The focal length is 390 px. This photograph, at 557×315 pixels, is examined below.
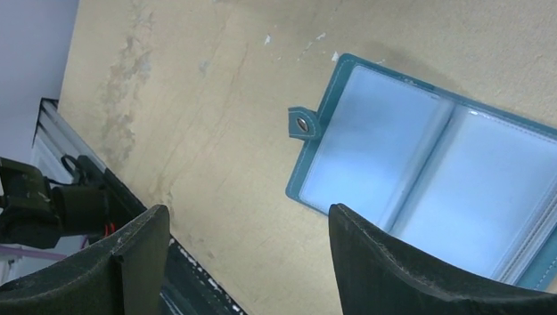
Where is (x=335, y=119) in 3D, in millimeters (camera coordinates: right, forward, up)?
(37, 263, 25)

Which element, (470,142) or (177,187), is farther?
(177,187)

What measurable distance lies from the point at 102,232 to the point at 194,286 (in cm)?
16.8

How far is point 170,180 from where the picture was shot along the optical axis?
41.7cm

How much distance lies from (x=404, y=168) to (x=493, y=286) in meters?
0.18

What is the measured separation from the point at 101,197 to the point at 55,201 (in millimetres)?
53

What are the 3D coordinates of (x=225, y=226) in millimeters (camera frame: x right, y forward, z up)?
(-50, 361, -65)

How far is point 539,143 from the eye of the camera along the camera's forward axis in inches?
7.90

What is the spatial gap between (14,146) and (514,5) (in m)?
0.74

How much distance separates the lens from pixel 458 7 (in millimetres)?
240

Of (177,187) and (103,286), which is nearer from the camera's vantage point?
(103,286)

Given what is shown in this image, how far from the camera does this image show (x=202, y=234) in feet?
1.25

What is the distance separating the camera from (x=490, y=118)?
215 mm

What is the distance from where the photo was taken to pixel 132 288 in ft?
0.32

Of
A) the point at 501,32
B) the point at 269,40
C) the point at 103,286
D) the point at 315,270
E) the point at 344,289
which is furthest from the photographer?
the point at 269,40

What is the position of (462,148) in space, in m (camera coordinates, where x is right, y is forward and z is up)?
(0.103, 0.224, 0.005)

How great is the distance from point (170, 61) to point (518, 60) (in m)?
0.33

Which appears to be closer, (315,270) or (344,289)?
(344,289)

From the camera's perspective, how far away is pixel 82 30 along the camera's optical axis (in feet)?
1.88

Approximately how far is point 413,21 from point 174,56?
260 mm

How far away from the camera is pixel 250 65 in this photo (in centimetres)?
34.7

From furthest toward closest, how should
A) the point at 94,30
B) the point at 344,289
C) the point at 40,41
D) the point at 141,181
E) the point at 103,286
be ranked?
the point at 40,41 → the point at 94,30 → the point at 141,181 → the point at 344,289 → the point at 103,286

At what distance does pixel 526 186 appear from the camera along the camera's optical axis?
0.20 meters
